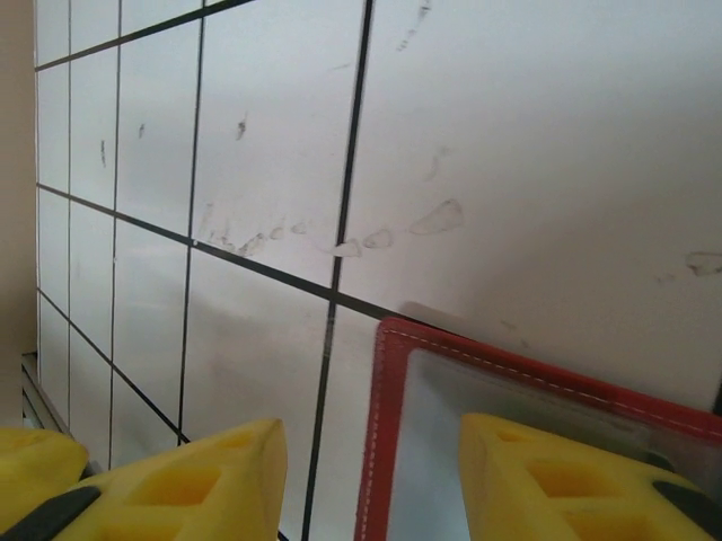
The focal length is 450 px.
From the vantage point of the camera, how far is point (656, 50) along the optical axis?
81 mm

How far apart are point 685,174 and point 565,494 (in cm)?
6.0

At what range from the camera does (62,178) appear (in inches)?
13.90

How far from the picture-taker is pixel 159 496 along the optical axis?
69 mm

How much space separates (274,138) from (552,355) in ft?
0.386

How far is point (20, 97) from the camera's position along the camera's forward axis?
1.353ft

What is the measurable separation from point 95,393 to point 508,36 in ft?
1.149

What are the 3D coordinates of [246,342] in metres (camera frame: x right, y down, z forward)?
(-0.046, 0.027, 0.180)

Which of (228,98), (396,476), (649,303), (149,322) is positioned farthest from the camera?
(149,322)

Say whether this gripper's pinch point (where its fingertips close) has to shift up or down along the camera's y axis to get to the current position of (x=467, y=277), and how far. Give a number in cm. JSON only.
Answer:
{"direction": "up", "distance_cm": 3.4}

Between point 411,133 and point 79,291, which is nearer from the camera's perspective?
point 411,133

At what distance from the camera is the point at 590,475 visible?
68mm

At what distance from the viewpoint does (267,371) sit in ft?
0.562

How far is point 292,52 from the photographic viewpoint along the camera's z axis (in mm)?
151

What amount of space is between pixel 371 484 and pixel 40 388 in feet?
1.513

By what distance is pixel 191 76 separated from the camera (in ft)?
0.657

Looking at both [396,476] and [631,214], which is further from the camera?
[396,476]

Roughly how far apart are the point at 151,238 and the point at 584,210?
0.218 m

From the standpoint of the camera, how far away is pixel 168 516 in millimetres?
58

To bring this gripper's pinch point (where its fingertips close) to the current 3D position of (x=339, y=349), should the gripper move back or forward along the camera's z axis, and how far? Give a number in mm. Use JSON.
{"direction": "forward", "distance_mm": 50}

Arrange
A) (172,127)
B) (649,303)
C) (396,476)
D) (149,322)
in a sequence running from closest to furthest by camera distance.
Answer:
(649,303)
(396,476)
(172,127)
(149,322)

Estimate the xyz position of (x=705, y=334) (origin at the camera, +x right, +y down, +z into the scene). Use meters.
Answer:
(0.061, 0.010, 0.078)

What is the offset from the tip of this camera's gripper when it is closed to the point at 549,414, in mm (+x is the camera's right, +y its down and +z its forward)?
(38, -5, 1)

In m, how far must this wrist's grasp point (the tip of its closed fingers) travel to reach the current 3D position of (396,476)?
0.042

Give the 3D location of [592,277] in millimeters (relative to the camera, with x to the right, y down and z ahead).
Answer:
(47, 1, 90)

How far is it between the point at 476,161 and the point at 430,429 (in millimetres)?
70
